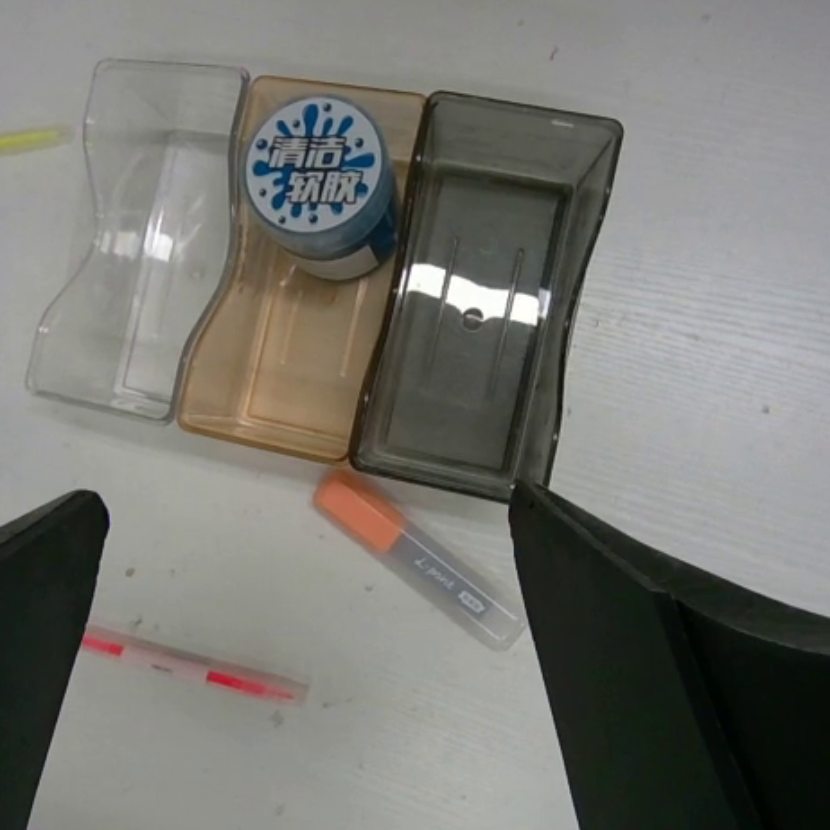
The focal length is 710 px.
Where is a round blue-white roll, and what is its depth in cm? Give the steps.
Position in the image: (317, 164)
Opposite edges: (284, 107), (367, 272)
Size in the image = √((367 - 284)² + (272 - 107)²) = 185 px
Physical size ≈ 8.4 cm
Depth = focal length · physical size / size in the image = 710 · 8.4 / 185 = 32.2 cm
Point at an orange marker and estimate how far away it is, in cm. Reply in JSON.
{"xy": [349, 500], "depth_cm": 34.4}
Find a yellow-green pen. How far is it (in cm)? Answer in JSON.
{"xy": [42, 137], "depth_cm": 40.1}
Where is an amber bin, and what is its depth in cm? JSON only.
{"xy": [284, 344], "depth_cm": 37.0}
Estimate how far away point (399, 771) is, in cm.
34.8
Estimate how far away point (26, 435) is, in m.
0.397
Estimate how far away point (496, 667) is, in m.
0.342
